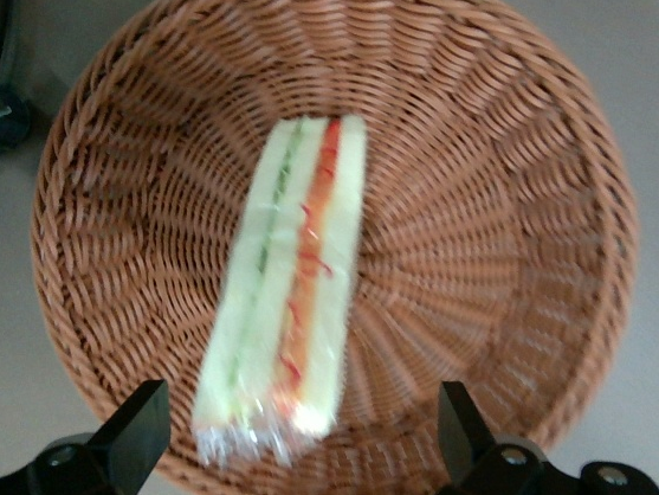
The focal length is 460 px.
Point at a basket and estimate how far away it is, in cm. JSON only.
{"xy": [495, 267], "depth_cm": 26.0}
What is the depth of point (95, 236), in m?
0.24
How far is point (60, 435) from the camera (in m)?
0.32
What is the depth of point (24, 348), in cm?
30.2
